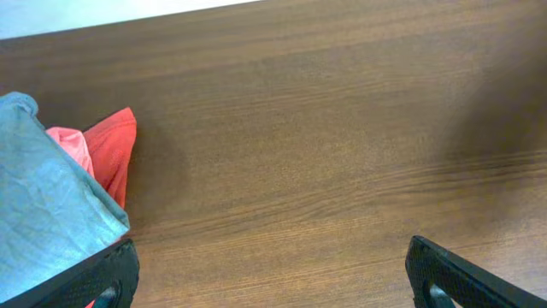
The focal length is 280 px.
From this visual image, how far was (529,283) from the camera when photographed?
30.3 centimetres

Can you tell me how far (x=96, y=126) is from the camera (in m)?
0.371

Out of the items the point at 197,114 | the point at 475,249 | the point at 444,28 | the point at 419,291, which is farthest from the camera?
the point at 444,28

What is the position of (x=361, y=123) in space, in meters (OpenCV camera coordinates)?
(0.124, -0.045, 0.400)

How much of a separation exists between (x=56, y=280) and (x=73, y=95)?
0.483m

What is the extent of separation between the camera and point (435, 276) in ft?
0.261

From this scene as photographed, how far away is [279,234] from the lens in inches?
13.24

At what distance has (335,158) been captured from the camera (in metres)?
0.377

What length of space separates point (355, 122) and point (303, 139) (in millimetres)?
81

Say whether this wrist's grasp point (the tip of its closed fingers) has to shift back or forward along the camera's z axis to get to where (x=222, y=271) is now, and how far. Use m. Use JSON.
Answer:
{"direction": "forward", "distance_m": 0.225}

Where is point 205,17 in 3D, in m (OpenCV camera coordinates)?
(-0.128, -0.254, 0.512)

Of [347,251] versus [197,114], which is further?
[197,114]

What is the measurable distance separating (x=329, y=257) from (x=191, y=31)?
440mm

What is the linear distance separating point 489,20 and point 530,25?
0.210 feet

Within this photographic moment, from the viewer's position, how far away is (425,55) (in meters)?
0.452

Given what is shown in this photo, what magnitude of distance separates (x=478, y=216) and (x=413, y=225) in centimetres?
8.1

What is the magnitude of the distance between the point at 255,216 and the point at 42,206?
0.708 ft

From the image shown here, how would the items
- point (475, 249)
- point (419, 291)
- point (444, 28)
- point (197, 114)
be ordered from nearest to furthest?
point (419, 291) < point (475, 249) < point (197, 114) < point (444, 28)

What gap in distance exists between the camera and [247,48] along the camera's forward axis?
1.553 ft

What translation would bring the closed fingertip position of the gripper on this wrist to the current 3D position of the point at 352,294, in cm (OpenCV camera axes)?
(8.7, 12.1, 21.0)

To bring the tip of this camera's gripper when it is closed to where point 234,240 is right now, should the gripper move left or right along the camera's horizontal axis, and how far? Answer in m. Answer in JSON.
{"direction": "left", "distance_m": 0.047}

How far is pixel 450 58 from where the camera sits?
446mm

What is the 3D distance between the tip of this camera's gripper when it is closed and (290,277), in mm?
245

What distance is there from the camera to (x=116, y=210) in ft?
0.962

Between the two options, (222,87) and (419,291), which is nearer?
(419,291)

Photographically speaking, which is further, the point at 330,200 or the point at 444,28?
the point at 444,28

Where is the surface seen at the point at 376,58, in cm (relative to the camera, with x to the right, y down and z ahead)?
(16.7, -15.7, 45.2)
